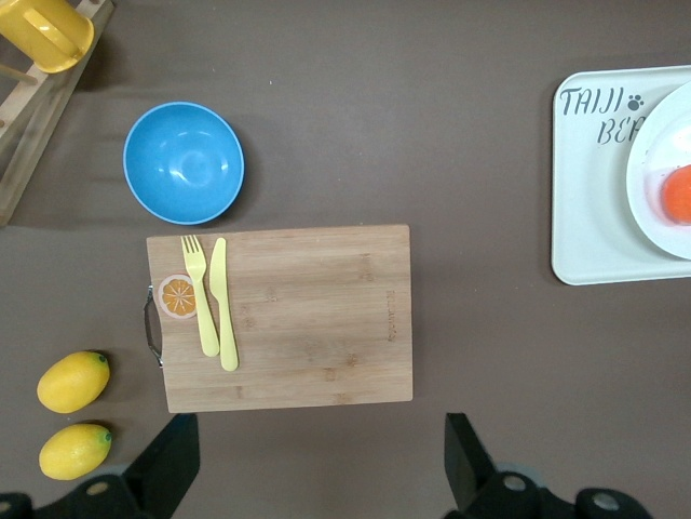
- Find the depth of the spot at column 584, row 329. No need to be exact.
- I'd say 566 mm.
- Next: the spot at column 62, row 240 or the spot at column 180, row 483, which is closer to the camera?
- The nearer one is the spot at column 180, row 483.
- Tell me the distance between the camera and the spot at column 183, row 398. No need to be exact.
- About 553 mm from the camera.
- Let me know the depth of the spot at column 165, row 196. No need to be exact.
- Approximately 496 mm.
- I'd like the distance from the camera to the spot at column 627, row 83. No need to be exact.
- Looks like 518 mm.
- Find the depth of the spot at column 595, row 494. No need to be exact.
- Close to 97 mm.
